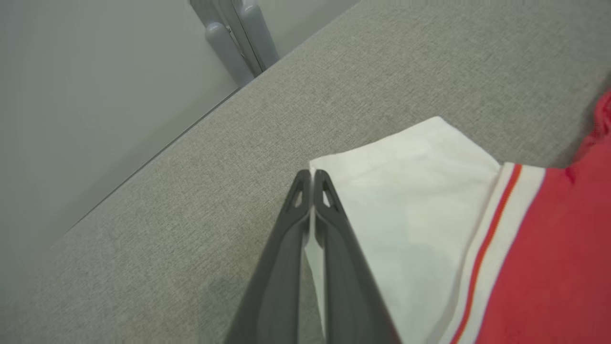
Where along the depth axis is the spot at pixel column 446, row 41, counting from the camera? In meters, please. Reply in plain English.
Measured from the camera, the spot at pixel column 446, row 41 is 0.186 meters away.
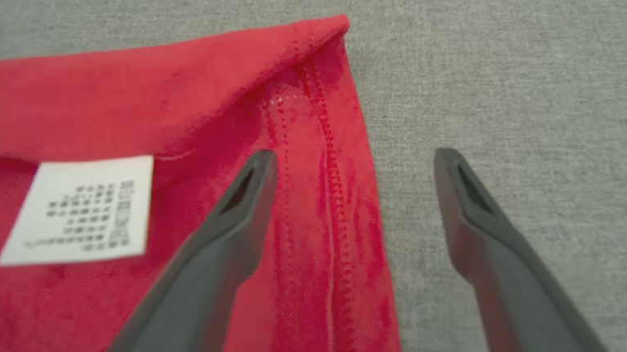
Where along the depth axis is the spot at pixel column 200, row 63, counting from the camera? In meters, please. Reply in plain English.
Measured from the camera, the spot at pixel column 200, row 63 is 0.127 meters away.
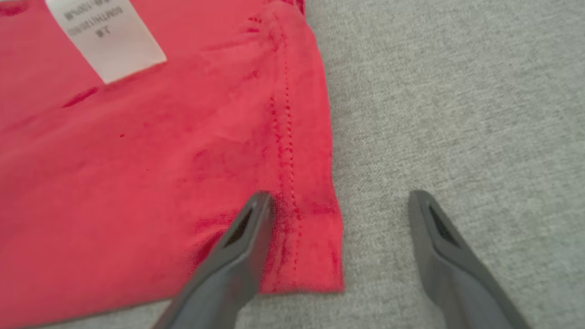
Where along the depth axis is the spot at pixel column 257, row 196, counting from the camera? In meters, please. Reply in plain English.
Measured from the camera, the spot at pixel column 257, row 196 is 0.102 meters away.
